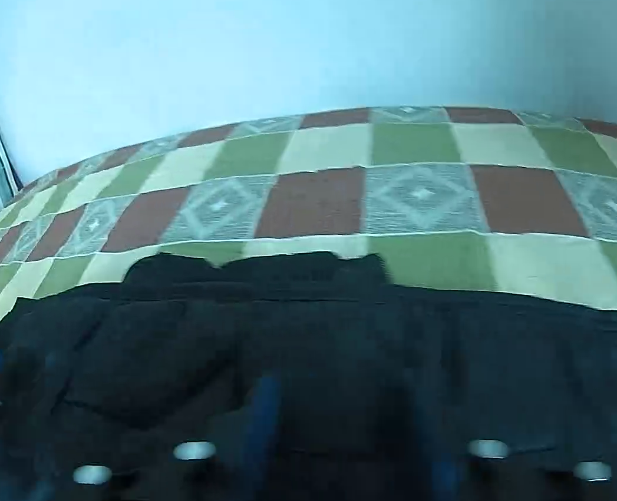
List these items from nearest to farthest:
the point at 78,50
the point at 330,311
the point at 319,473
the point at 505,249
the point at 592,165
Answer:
1. the point at 319,473
2. the point at 330,311
3. the point at 505,249
4. the point at 592,165
5. the point at 78,50

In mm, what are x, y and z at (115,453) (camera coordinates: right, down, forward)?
(-114, 110, 161)

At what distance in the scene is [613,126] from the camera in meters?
0.359

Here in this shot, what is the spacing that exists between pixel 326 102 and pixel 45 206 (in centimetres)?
53.4

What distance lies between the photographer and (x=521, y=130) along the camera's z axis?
36.8cm

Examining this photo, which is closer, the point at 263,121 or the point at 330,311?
the point at 330,311

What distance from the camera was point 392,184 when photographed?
0.325 meters

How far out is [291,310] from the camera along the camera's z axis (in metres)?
0.212

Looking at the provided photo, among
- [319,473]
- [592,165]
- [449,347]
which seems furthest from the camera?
[592,165]

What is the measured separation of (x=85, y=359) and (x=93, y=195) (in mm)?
368

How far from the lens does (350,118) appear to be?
45.6 cm

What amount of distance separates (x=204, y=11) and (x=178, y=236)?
1.249 feet

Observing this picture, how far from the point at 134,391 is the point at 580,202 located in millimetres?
382

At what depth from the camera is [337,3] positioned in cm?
41.6

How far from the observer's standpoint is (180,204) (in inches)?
15.09

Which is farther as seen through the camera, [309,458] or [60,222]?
[60,222]

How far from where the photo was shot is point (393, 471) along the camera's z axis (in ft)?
0.431

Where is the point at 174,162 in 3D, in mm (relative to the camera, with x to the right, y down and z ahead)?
(-191, -128, 481)

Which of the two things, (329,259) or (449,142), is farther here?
(449,142)

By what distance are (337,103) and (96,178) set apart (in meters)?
0.417

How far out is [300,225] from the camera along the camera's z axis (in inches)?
12.15

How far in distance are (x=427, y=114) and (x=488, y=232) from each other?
24.0 centimetres

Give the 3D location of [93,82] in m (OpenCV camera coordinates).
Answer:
(-0.431, -0.342, 0.570)
